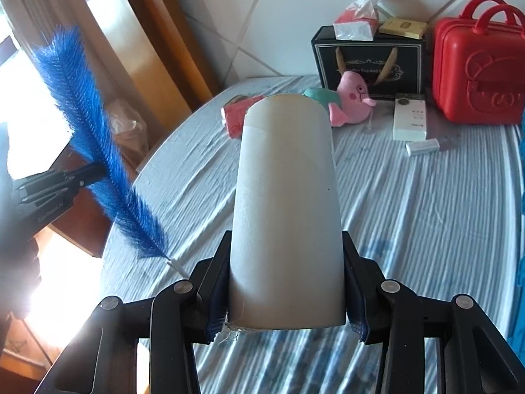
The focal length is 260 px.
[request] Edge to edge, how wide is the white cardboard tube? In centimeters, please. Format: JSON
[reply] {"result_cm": 4.2}
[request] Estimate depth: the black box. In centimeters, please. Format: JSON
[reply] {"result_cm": 55.7}
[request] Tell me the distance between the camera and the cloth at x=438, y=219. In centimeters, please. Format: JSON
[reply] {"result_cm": 39.8}
